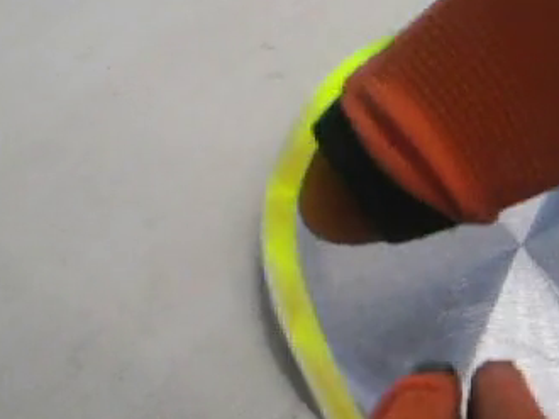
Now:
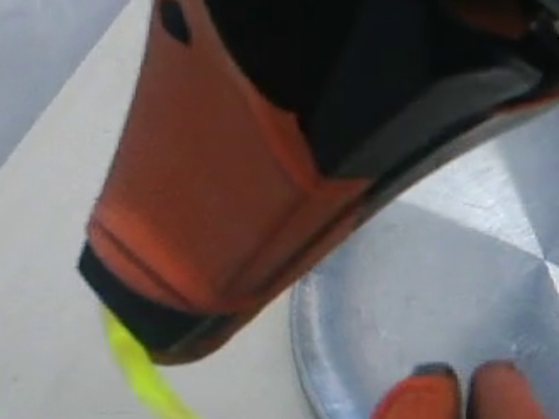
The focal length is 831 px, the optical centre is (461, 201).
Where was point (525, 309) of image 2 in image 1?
[490, 282]
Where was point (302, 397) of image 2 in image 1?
[252, 281]
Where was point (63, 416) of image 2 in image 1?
out of view
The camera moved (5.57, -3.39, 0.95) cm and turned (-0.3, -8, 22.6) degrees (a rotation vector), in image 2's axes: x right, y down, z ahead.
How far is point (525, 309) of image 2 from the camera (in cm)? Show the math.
Same point in image 1: (490, 282)
Lens distortion: small
Corrected for the turn = (490, 282) rotated by (0.3, 8, -22.6) degrees = (633, 239)
Parallax in x = 633 - 525 = 108 px
Pixels from centre = 633 - 461 = 172 px
Depth = (focal length · move right - pixels from centre · move ahead) / parallax = (831 · 5.57 - 172 · 0.95) / 108 = (4628.67 - 163.4) / 108 = 4465.27 / 108 = 41.3 cm
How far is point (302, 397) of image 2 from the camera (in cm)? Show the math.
Same point in image 1: (252, 281)
Lens distortion: small
Corrected for the turn = (252, 281) rotated by (0.3, 8, -22.6) degrees = (414, 325)
Parallax in x = 414 - 302 = 112 px
Pixels from centre = 414 - 461 = -47 px
Depth = (focal length · move right - pixels from centre · move ahead) / parallax = (831 · 5.57 - (-47) · 0.95) / 112 = (4628.67 - (-44.65)) / 112 = 4673.32 / 112 = 41.7 cm
